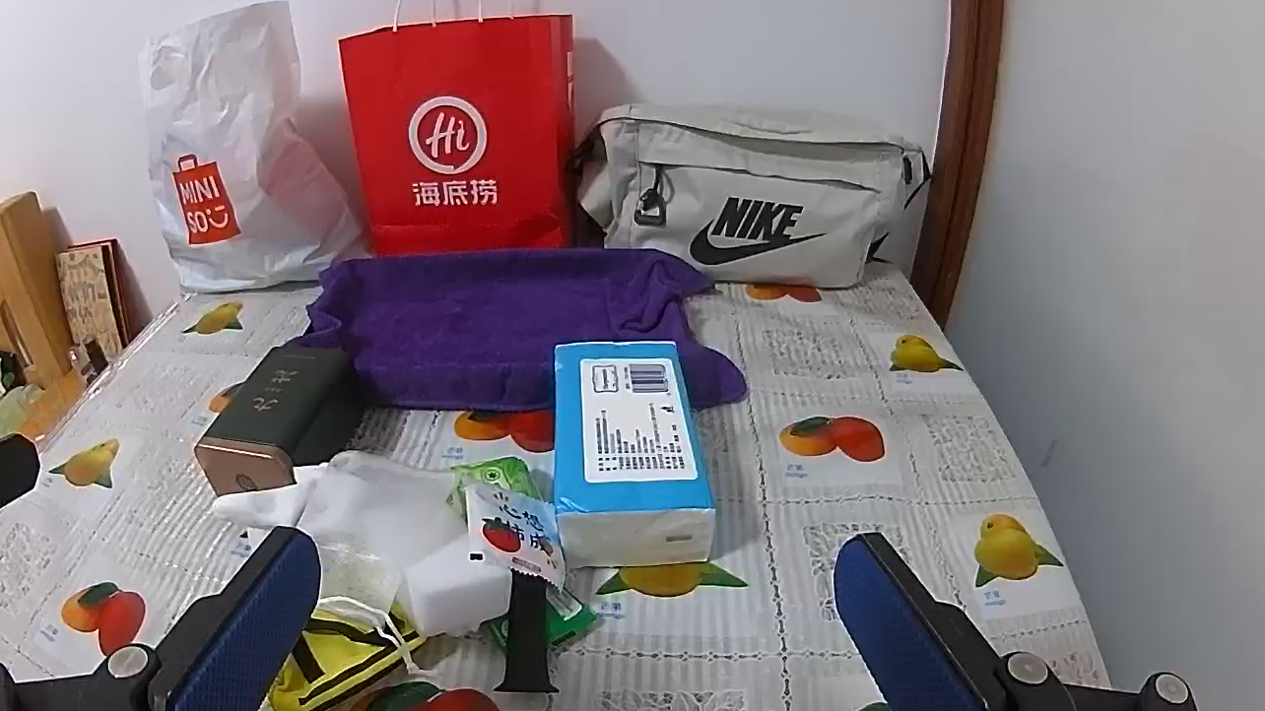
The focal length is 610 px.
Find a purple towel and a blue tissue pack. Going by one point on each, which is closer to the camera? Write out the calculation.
Purple towel: at (436, 332), depth ≈ 55.9 cm
Blue tissue pack: at (633, 500), depth ≈ 32.3 cm
Compare the depths: 32.3 < 55.9
Answer: blue tissue pack
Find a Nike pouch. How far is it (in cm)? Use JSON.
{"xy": [754, 194], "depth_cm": 58.3}
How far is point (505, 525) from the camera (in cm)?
31.0
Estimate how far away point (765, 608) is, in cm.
32.0
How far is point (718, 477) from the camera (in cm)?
41.1
